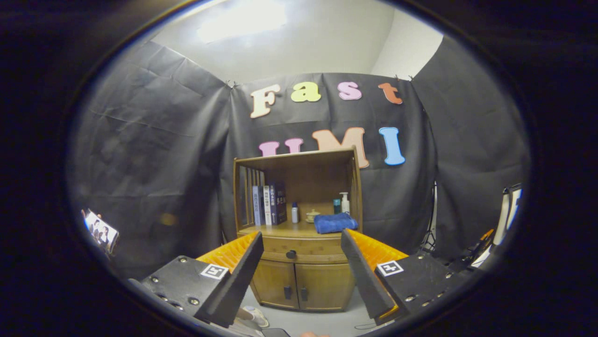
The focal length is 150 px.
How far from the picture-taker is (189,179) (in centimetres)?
70.1

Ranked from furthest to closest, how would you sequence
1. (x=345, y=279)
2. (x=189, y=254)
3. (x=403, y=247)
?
(x=403, y=247), (x=189, y=254), (x=345, y=279)

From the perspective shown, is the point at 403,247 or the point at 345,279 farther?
the point at 403,247

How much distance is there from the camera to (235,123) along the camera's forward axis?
1063mm

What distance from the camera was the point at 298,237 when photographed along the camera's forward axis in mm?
559

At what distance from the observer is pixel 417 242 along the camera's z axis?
30.76 inches

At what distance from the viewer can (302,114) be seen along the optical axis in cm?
104.6

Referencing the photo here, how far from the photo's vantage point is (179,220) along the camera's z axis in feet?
1.931

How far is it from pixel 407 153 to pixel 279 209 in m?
0.954

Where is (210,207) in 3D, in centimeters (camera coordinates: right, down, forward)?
(-59.4, 24.3, 83.8)

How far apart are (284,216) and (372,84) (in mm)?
1387

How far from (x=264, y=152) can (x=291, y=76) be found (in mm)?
864

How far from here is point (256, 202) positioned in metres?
0.785

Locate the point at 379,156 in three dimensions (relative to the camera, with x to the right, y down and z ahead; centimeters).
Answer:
(51.7, -14.2, 92.8)

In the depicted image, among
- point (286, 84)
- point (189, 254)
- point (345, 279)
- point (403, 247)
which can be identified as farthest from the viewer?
point (286, 84)

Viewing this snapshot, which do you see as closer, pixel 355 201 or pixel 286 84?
pixel 355 201

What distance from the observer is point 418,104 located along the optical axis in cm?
90.2

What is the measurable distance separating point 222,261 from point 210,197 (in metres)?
0.960

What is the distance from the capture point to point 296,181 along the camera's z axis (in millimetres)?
956

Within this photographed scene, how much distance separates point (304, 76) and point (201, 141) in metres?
1.057

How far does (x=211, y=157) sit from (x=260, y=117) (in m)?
0.513

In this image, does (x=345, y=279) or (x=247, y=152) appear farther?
(x=247, y=152)

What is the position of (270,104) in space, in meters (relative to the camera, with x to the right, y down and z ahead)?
(-0.253, -0.643, 1.093)
